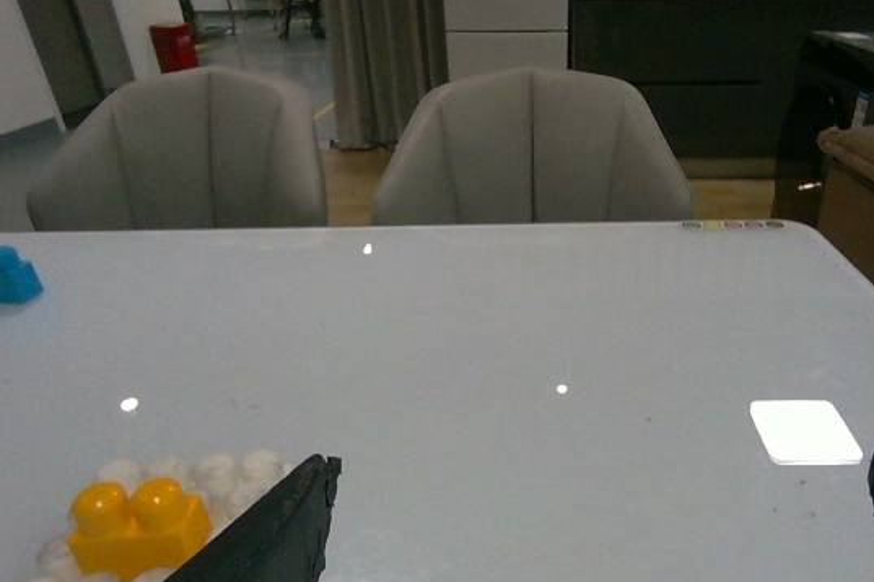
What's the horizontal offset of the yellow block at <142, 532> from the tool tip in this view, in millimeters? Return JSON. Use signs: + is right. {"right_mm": -221}
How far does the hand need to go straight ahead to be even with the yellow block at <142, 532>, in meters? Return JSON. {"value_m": 0.175}
